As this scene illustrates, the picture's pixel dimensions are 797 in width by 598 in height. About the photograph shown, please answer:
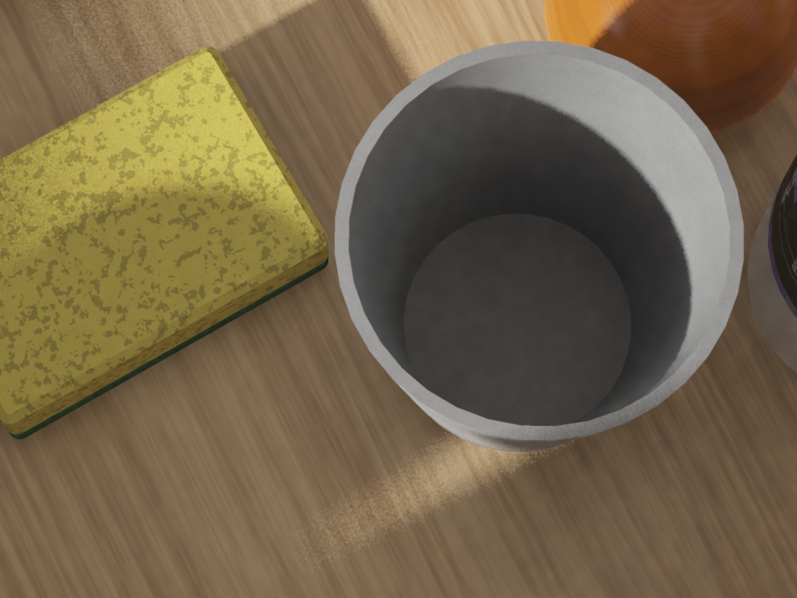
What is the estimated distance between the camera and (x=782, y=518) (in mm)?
751

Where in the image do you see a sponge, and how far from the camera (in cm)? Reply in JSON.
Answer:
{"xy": [140, 237], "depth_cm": 73.7}

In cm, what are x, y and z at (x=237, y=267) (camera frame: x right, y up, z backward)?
(-3.8, 0.7, -73.6)

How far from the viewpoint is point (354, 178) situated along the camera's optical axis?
66.6 cm

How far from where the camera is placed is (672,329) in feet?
2.314

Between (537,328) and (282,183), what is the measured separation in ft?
0.234

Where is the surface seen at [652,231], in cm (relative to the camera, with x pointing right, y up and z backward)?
(5.8, 1.5, -72.2)

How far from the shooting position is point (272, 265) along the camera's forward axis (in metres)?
0.736

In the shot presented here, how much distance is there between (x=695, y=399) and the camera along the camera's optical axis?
0.756 m

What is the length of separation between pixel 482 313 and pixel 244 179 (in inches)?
2.62

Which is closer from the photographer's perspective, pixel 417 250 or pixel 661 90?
pixel 661 90

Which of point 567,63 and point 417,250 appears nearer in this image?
point 567,63

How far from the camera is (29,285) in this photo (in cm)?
73.4

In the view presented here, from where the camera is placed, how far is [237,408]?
754 mm

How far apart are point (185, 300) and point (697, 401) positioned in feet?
0.414

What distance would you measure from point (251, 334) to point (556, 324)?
7.4cm

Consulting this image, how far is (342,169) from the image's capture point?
767 millimetres
